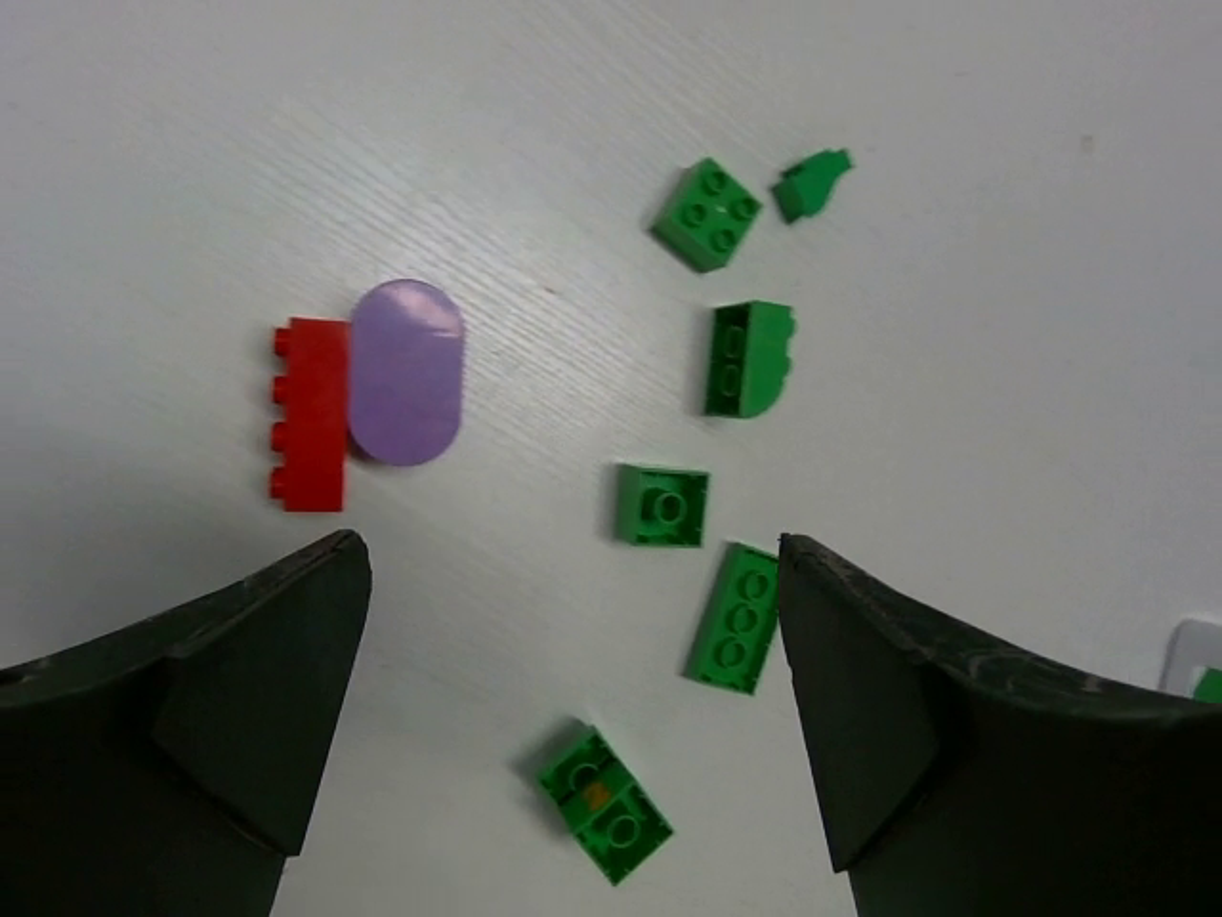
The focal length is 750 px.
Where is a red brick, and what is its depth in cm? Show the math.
Position in the image: (306, 415)
Edges: (307, 511), (313, 320)
Size in the image = √((313 - 307)² + (511 - 320)²) = 191 px
Physical size ≈ 6.3 cm
Distance from the camera = focal length × physical size / size in the image = 750 × 6.3 / 191 = 24.7 cm
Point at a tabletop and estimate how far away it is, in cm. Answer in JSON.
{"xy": [993, 115], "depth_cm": 36.7}
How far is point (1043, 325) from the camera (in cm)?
39.2
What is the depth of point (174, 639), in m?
0.09
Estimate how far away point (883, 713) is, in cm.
9.3
